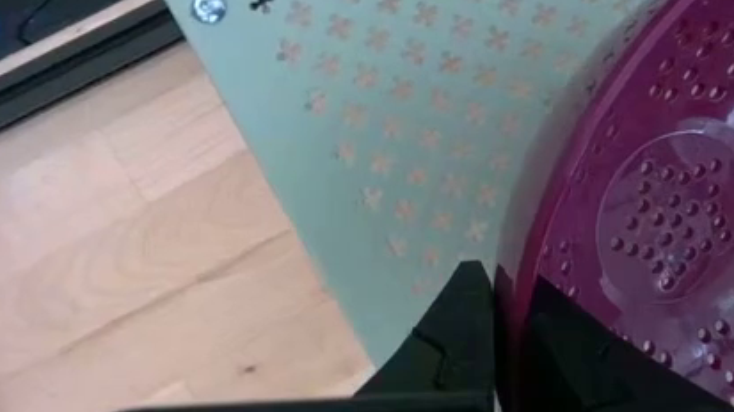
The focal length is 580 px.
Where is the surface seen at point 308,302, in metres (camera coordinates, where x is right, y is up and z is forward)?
(-0.031, -0.053, 0.330)

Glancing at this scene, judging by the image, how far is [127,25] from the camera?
29.7 centimetres

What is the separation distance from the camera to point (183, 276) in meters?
0.33

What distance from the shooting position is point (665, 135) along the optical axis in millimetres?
140

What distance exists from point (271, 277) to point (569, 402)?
0.905 feet

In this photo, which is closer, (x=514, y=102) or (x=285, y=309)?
(x=514, y=102)

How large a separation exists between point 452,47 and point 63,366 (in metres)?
0.28

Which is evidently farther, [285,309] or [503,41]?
[285,309]

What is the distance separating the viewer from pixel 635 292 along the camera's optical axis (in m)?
0.15

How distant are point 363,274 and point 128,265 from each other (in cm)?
19.7

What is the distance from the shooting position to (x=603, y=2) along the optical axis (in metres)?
0.16

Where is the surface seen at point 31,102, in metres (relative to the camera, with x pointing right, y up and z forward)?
(-0.165, 0.052, 0.307)

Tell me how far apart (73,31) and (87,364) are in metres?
0.18

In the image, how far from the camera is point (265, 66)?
0.549ft

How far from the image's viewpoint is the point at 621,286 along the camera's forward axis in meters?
0.15

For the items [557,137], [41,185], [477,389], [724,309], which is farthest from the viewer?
[41,185]

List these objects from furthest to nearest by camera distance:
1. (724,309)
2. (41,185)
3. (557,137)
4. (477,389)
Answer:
(41,185) > (724,309) > (557,137) > (477,389)

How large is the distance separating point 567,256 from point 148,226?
0.821 feet

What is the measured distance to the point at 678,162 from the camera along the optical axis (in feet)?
0.47

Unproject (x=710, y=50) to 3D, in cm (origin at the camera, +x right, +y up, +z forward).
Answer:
(8.0, 3.6, 12.3)

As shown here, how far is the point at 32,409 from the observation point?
1.102ft

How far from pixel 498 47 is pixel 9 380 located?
316 millimetres
